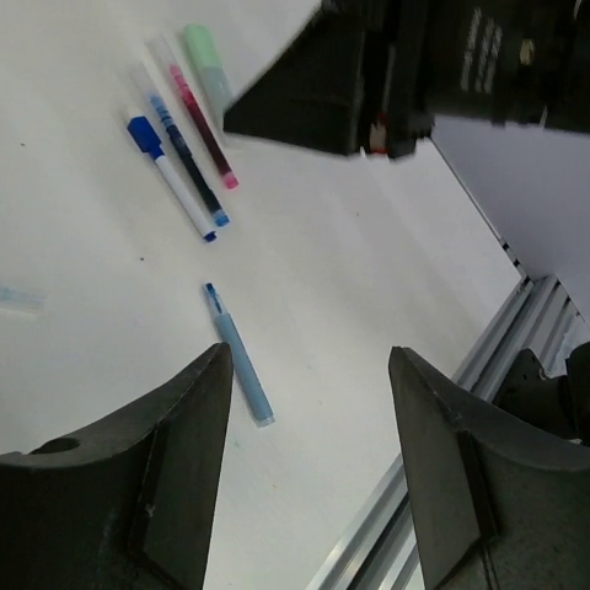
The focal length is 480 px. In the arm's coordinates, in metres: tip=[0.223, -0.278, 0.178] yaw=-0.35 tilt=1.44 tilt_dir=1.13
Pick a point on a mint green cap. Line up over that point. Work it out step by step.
Mint green cap: at (199, 39)
Where the gripper would land: (134, 458)
Offset right in the picture ≈ -0.026 m (measured parallel to the ground, though from here the point appears right of the landing spot)
Offset up in the picture ≈ 0.344 m
Picture right, in the arm's axes = (cos(yaw), sin(yaw)) = (cos(-0.35), sin(-0.35)) = (0.939, -0.343)
Picture up, in the arm's axes = (-sin(yaw), cos(yaw)) = (0.343, 0.939)
Move = offset right * picture right + offset up * picture up = -0.026 * (0.939, -0.343) + 0.344 * (0.343, 0.939) = (0.094, 0.332) m
Goal = tip + move = (0.223, -0.278) + (0.094, 0.332) = (0.317, 0.054) m
Distance to move = sqrt(0.094^2 + 0.332^2) = 0.345 m
Already lined up (within 0.02 m)? 0.345 >= 0.02, so no
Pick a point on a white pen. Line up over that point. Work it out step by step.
White pen: at (139, 125)
Where the gripper would land: (134, 458)
Offset right in the picture ≈ -0.050 m
Offset up in the picture ≈ 0.224 m
Picture right, in the arm's axes = (cos(yaw), sin(yaw)) = (cos(-0.35), sin(-0.35)) = (0.939, -0.343)
Picture up, in the arm's axes = (-sin(yaw), cos(yaw)) = (0.343, 0.939)
Move = offset right * picture right + offset up * picture up = -0.050 * (0.939, -0.343) + 0.224 * (0.343, 0.939) = (0.030, 0.227) m
Goal = tip + move = (0.223, -0.278) + (0.030, 0.227) = (0.253, -0.051) m
Distance to move = sqrt(0.030^2 + 0.227^2) = 0.229 m
Already lined up (within 0.02 m)? 0.229 >= 0.02, so no
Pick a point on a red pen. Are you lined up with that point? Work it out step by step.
Red pen: at (161, 48)
Where the gripper would land: (134, 458)
Offset right in the picture ≈ -0.052 m (measured parallel to the ground, though from here the point appears right of the landing spot)
Offset up in the picture ≈ 0.325 m
Picture right, in the arm's axes = (cos(yaw), sin(yaw)) = (cos(-0.35), sin(-0.35)) = (0.939, -0.343)
Picture up, in the arm's axes = (-sin(yaw), cos(yaw)) = (0.343, 0.939)
Move = offset right * picture right + offset up * picture up = -0.052 * (0.939, -0.343) + 0.325 * (0.343, 0.939) = (0.063, 0.323) m
Goal = tip + move = (0.223, -0.278) + (0.063, 0.323) = (0.286, 0.045) m
Distance to move = sqrt(0.063^2 + 0.323^2) = 0.329 m
Lined up (within 0.02 m)? 0.329 >= 0.02, so no
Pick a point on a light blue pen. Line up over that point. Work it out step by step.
Light blue pen: at (224, 322)
Where the gripper would land: (134, 458)
Offset right in the picture ≈ 0.040 m
Offset up in the picture ≈ 0.095 m
Picture right, in the arm's axes = (cos(yaw), sin(yaw)) = (cos(-0.35), sin(-0.35)) = (0.939, -0.343)
Picture up, in the arm's axes = (-sin(yaw), cos(yaw)) = (0.343, 0.939)
Move = offset right * picture right + offset up * picture up = 0.040 * (0.939, -0.343) + 0.095 * (0.343, 0.939) = (0.070, 0.075) m
Goal = tip + move = (0.223, -0.278) + (0.070, 0.075) = (0.293, -0.203) m
Distance to move = sqrt(0.070^2 + 0.075^2) = 0.103 m
Already lined up (within 0.02 m)? 0.103 >= 0.02, so no
